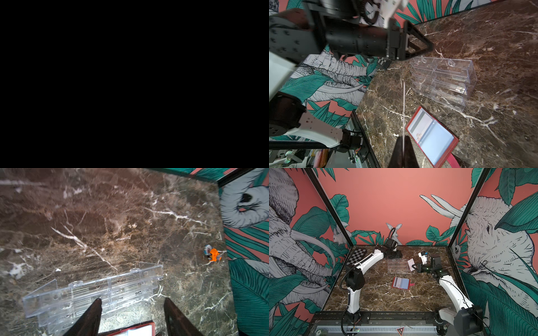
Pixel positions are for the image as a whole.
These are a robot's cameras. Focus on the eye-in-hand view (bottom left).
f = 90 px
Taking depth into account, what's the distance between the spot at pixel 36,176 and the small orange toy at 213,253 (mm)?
561
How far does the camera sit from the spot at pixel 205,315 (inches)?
14.1
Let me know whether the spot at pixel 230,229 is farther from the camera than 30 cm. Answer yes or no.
Yes.
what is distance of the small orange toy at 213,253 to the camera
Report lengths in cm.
35.9
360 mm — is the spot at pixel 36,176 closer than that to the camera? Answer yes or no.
Yes.
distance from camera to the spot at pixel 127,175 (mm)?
275
